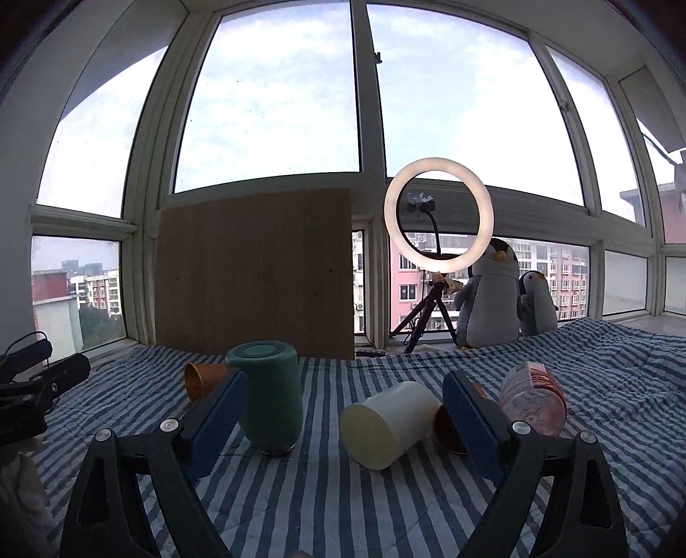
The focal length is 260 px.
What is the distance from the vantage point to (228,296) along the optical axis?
1.978ft

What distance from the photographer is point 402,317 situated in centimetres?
71.4

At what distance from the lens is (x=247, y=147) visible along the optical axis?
64.7cm

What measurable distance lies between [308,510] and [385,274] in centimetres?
57.7

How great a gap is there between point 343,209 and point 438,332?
0.412 m

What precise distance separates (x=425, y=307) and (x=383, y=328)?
0.137m

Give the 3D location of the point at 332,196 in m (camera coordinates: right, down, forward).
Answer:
(-0.028, -0.242, 0.605)

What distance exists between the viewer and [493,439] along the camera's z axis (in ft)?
0.206

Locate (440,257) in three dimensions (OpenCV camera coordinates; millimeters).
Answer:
(217, -89, 561)

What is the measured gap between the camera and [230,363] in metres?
0.234

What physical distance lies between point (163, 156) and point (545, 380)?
1.048m

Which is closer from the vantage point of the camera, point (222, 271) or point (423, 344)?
point (222, 271)

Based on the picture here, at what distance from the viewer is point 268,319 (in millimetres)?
600

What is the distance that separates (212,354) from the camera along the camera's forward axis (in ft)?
1.825

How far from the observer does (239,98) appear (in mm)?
626

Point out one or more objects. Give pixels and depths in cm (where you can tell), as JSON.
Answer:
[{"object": "green cup", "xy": [268, 399], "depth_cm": 23.8}, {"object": "bed", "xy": [600, 386]}]

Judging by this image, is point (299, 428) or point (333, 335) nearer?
point (299, 428)

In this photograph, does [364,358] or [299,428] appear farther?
[364,358]
